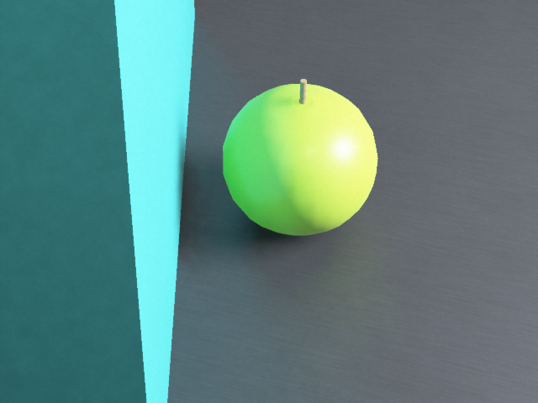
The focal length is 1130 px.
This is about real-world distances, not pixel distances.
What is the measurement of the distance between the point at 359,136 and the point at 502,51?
161 mm

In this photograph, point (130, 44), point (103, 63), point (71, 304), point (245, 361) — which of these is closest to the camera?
point (103, 63)

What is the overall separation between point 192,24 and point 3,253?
298mm

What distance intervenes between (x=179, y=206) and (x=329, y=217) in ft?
0.21

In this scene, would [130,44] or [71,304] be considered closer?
[130,44]

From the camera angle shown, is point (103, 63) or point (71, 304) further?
point (71, 304)

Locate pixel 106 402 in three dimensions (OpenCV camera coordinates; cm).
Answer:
(-4.4, 5.5, 31.0)

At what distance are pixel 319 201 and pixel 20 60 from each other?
8.09 inches

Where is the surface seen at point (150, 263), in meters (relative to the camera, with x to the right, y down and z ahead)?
(-0.033, 0.017, 0.317)

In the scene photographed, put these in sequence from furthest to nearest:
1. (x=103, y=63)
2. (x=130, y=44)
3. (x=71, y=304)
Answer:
(x=71, y=304), (x=130, y=44), (x=103, y=63)

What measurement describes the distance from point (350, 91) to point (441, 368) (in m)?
0.17

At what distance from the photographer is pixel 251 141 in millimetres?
427

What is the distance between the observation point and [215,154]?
497mm

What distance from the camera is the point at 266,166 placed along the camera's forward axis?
423 millimetres

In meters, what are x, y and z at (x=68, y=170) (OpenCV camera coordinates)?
(-0.045, -0.007, 0.255)

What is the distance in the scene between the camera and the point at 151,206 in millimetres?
321

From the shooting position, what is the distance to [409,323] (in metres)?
0.42

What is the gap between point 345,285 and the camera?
1.439 ft

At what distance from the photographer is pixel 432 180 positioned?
0.49 meters

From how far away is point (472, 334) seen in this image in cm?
42.1

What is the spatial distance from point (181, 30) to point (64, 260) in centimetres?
20.4

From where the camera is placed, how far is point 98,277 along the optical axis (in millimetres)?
278
